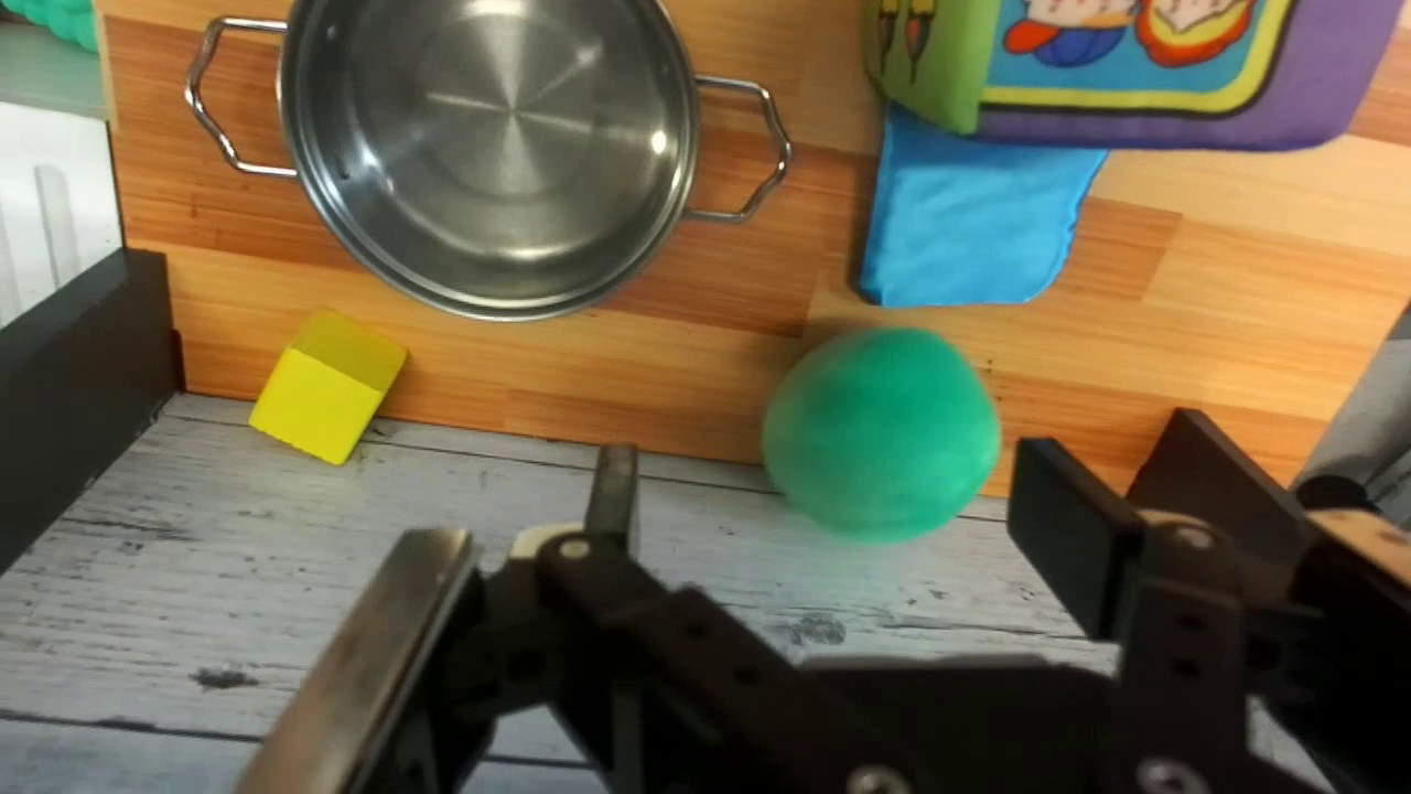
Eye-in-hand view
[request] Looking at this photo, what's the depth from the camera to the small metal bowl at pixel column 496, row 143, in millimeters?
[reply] About 223mm.
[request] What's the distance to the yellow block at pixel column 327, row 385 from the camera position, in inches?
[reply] About 9in.
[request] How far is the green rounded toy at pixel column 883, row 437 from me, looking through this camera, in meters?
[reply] About 0.22m.
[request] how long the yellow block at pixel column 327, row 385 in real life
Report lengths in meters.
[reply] About 0.04m.
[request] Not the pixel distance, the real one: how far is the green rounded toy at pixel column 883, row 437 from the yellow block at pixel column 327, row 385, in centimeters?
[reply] About 16cm.
